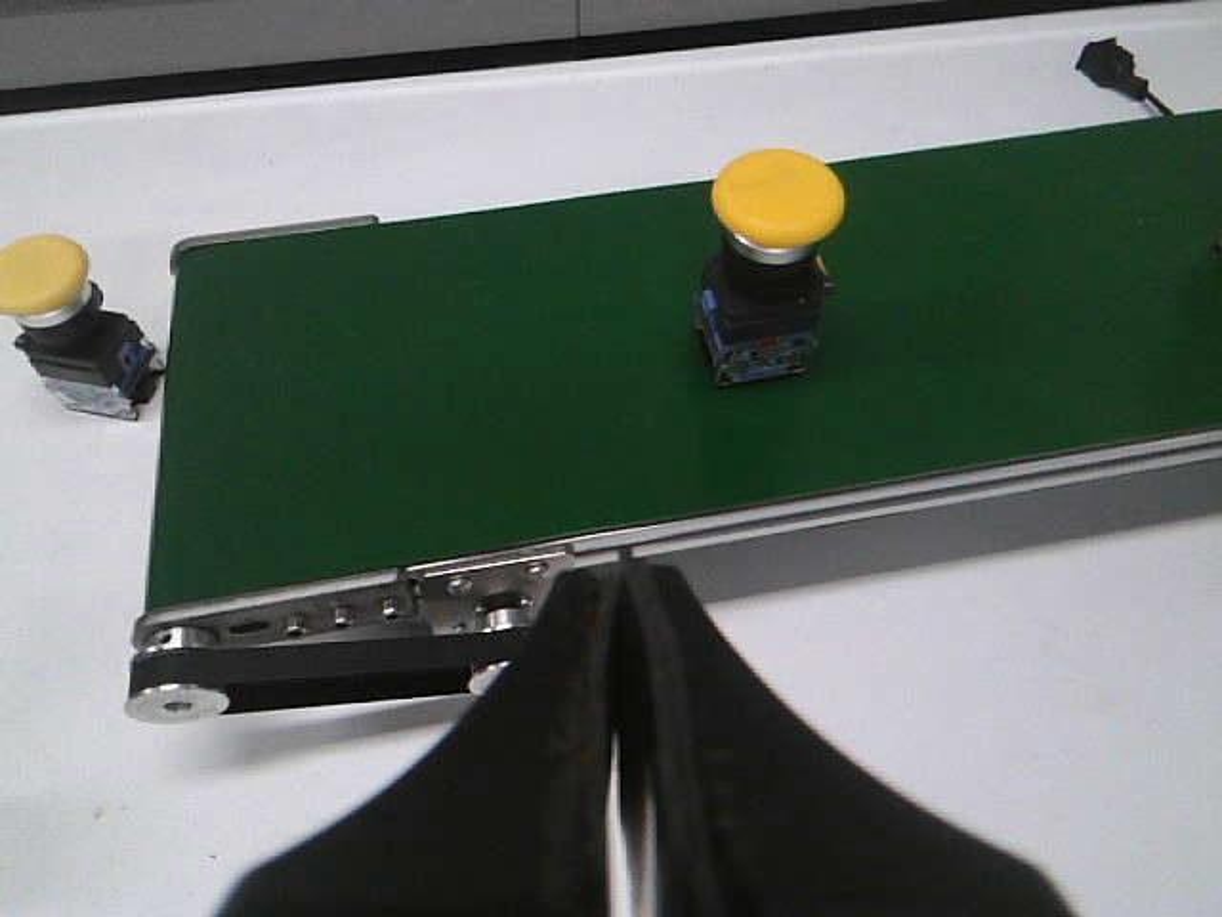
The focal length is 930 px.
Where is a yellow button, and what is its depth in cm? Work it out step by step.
Pixel: (778, 199)
Edges: (713, 198), (844, 198)
Span in the image = 844 - 713 = 131 px
Actual span ~ 3.9 cm
Depth = focal length * actual span / span in the image = 930 * 3.9 / 131 = 27.7 cm
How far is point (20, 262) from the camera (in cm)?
35.2
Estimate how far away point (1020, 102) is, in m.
0.519
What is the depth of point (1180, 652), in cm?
34.4
